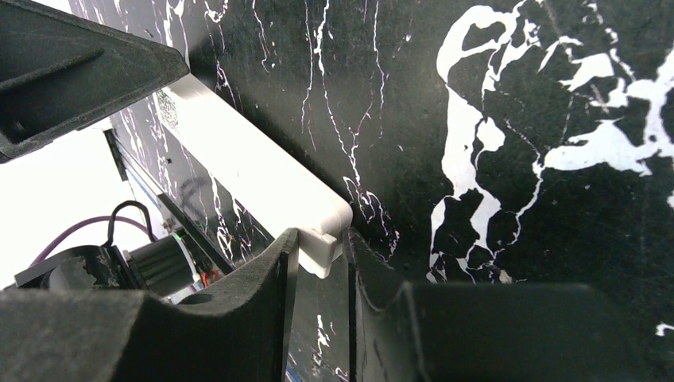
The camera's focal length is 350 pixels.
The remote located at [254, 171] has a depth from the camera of 15.8 cm.
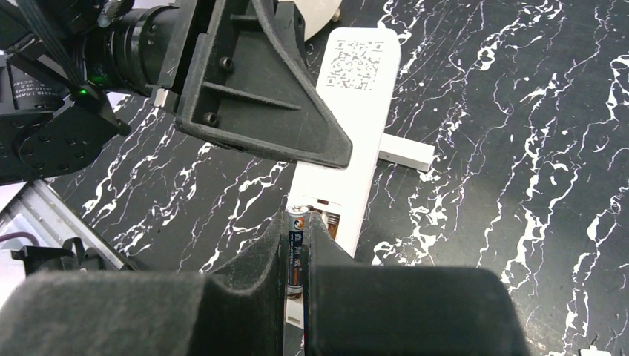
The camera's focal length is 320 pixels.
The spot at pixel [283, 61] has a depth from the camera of 15.9 cm.
